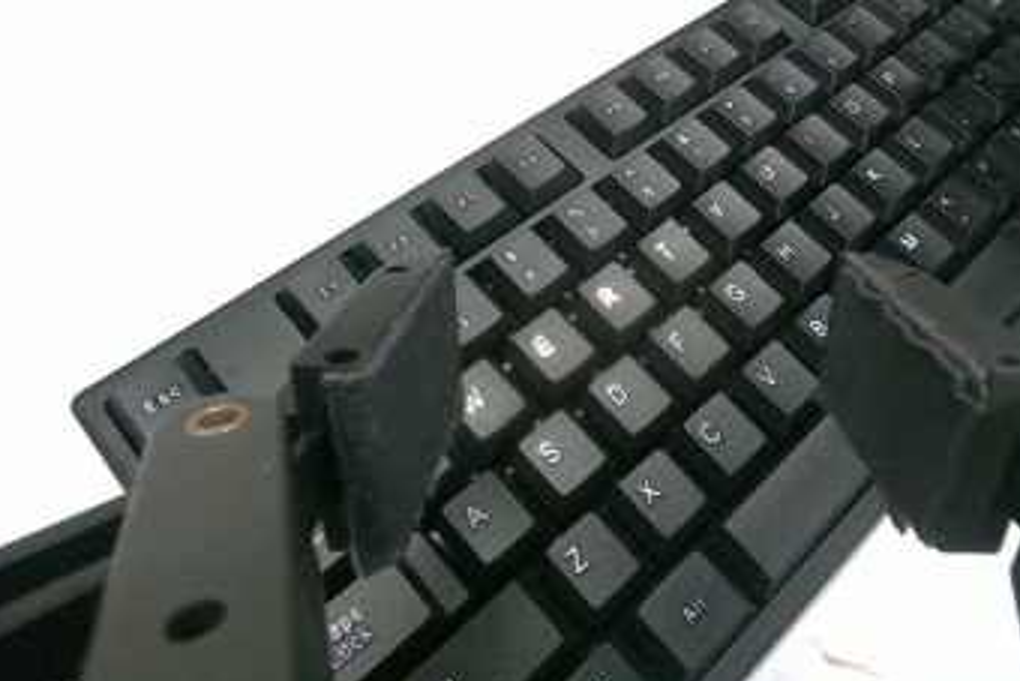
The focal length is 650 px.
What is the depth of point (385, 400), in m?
0.079
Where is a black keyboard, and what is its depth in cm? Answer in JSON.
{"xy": [655, 511], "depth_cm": 12.7}
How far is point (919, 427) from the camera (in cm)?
7.2
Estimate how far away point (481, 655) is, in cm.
11.4
